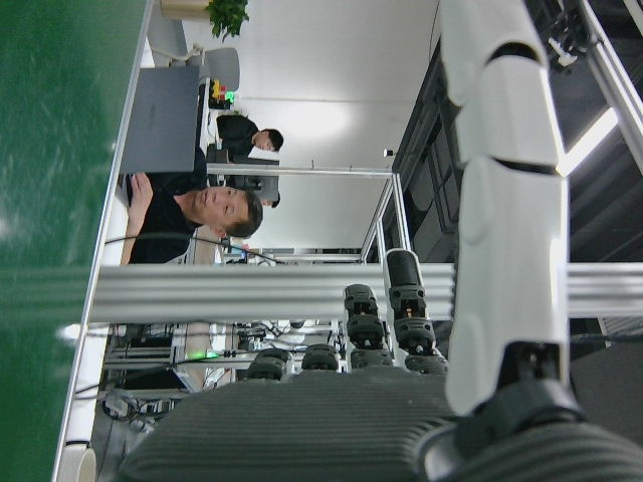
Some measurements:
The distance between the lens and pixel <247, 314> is 613 millimetres.
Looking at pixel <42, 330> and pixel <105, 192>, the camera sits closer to pixel <42, 330>.
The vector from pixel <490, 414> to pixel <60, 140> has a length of 332 millimetres.
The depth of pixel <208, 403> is 98 millimetres.
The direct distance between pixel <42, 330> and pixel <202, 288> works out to 302 millimetres.
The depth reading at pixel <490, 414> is 85 millimetres.
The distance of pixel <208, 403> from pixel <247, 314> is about 524 millimetres.
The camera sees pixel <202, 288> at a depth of 597 millimetres.
